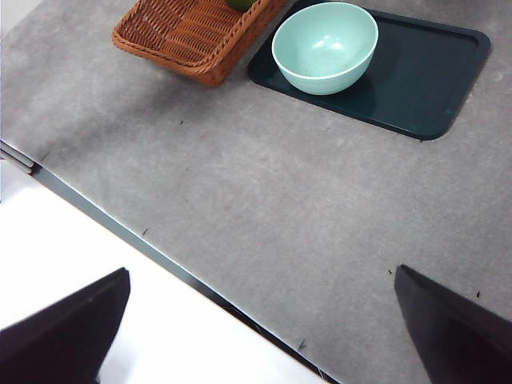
The sideways correction needed to align the end effector with the bowl at pixel (324, 44) is 0.08 m right.
Ignoring sideways offset, the bowl at pixel (324, 44) is ahead of the fingertips along the tool axis by 0.40 m.
